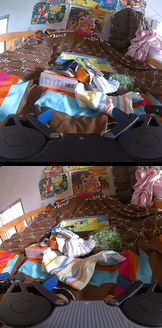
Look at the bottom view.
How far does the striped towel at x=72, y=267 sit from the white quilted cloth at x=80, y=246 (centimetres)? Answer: 9.8 centimetres
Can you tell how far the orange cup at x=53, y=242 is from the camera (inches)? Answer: 13.3 inches
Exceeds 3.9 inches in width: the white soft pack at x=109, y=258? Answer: nope
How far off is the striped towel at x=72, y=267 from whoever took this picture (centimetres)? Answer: 28.2 centimetres
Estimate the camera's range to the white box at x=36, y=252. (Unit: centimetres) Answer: 34.2 centimetres
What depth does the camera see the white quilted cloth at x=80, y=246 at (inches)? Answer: 13.7 inches
